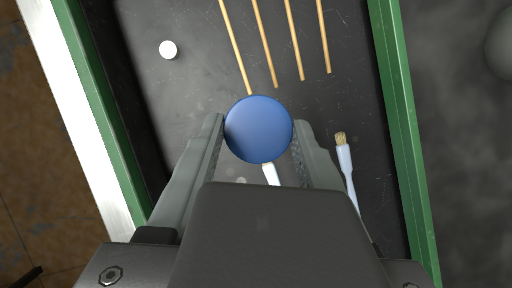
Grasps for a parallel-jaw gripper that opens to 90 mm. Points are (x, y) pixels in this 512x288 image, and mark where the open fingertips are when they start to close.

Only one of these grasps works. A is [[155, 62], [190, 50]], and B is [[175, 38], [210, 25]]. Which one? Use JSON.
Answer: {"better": "A", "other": "finger_hits_object"}

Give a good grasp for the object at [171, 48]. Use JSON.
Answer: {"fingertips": [[163, 66], [179, 36]]}

